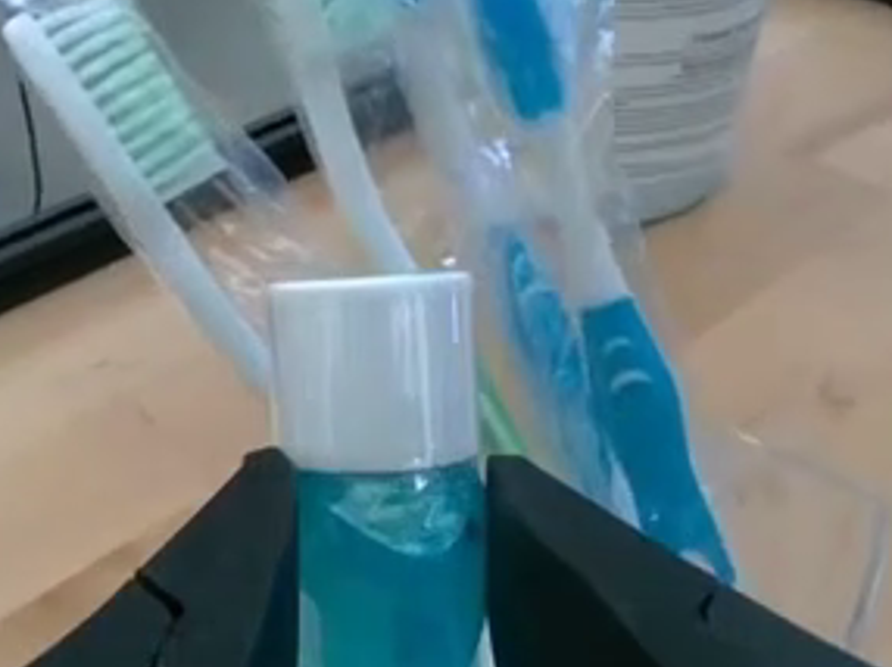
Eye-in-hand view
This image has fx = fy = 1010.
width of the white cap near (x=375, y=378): 2 cm
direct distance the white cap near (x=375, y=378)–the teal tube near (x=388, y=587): 2 cm
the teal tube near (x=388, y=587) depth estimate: 10 cm
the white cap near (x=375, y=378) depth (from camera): 10 cm
